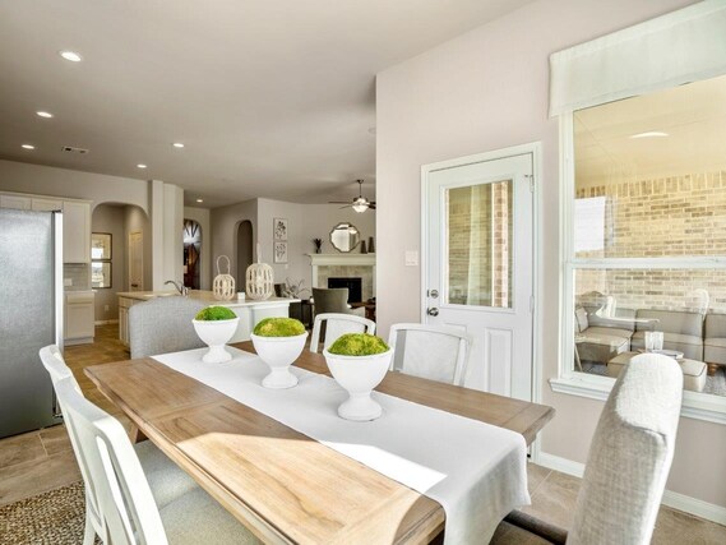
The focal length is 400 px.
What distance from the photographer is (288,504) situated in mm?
783

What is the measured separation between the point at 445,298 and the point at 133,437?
79.9 inches

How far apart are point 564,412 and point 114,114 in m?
4.76

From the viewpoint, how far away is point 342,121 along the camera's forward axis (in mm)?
4319

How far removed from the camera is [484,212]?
2703mm

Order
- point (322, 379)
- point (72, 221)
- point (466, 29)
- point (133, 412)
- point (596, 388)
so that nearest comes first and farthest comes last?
point (133, 412) < point (322, 379) < point (596, 388) < point (466, 29) < point (72, 221)

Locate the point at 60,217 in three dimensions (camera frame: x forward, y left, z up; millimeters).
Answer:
(2916, 2186, 397)

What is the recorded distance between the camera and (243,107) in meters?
3.94

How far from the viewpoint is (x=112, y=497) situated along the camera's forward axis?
835 millimetres

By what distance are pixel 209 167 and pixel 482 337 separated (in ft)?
17.2

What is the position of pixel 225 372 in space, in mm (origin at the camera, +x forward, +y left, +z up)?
(1737, 596, -431)

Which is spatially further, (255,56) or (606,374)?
(255,56)

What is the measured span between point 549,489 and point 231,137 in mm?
4660

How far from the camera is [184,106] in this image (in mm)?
3897

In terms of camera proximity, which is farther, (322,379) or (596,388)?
(596,388)

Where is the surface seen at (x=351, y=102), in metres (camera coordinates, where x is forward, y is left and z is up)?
(3.82, 0.11, 1.62)

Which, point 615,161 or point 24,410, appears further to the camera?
point 24,410

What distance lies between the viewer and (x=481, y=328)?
2.67 m

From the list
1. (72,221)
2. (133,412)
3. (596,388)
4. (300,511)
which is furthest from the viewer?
(72,221)

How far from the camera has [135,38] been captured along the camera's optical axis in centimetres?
277

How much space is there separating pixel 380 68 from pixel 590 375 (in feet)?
8.69

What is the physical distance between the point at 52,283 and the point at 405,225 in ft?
8.61

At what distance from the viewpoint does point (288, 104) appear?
3839 mm
